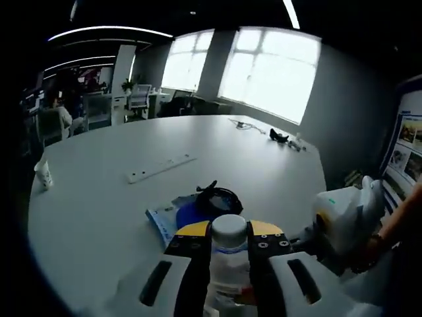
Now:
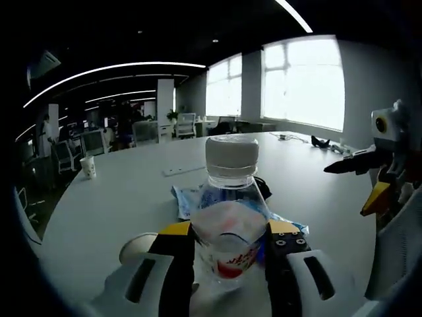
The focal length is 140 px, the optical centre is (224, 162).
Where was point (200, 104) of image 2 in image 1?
[157, 75]
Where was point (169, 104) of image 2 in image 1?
[126, 72]
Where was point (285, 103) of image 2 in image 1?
[246, 86]
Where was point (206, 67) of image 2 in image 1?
[172, 37]
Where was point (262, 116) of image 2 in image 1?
[219, 95]
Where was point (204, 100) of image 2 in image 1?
[162, 71]
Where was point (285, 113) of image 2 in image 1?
[243, 96]
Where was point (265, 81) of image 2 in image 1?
[231, 62]
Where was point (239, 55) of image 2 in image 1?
[211, 30]
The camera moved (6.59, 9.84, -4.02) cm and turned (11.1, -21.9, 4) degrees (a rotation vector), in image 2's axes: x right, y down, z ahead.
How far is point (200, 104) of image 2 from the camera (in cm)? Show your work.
In image 1: (157, 75)
Lens distortion: too large to triangulate
Estimated depth ≈ 459.3 cm
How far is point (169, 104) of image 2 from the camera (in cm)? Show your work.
In image 1: (126, 72)
Lens distortion: too large to triangulate
Estimated depth ≈ 493.4 cm
